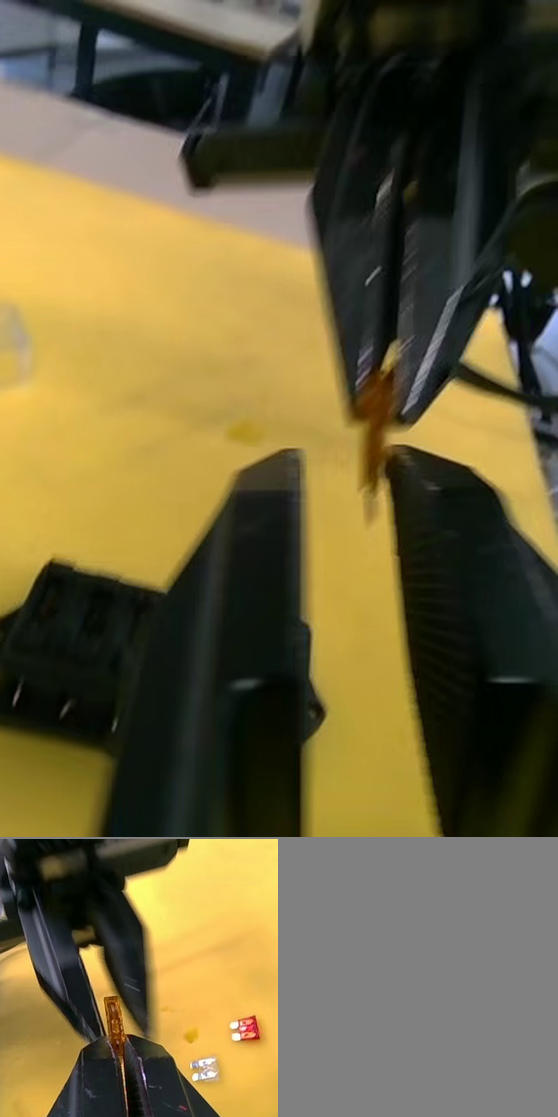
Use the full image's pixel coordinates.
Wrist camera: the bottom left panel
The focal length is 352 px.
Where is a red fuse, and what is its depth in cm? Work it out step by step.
Location: (245, 1029)
Opposite edges: (233, 1031), (258, 1027)
Size in pixels = √((258 − 233)² + (1031 − 1027)²) = 25 px
Real size ≈ 1.8 cm
Depth = focal length × real size ÷ size in pixels = 352 × 1.8 ÷ 25 = 25.3 cm
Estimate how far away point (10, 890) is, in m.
0.147
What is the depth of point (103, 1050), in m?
0.085
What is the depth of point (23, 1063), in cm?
31.9
